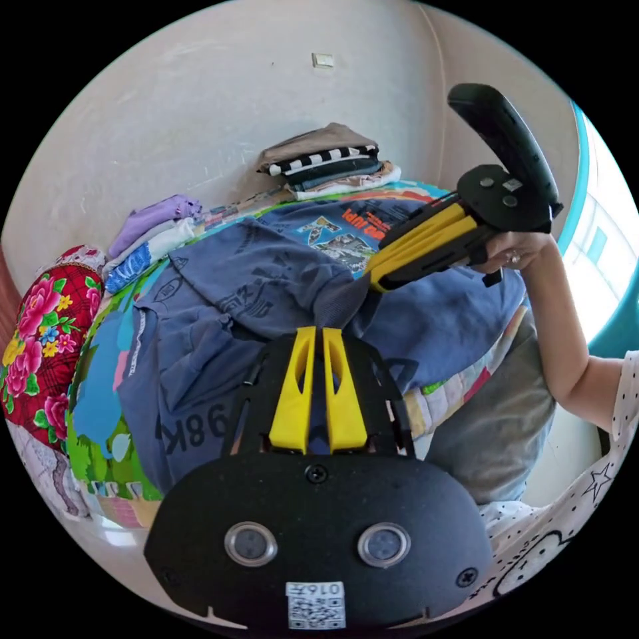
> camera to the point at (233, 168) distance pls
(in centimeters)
approx. 65.6 cm
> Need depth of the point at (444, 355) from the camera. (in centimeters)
approx. 19.1 cm
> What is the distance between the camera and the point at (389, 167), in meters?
approx. 0.603 m
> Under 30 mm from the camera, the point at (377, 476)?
nope
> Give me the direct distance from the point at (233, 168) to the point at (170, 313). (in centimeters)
approx. 82.6 cm
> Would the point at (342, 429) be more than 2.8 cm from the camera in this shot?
yep
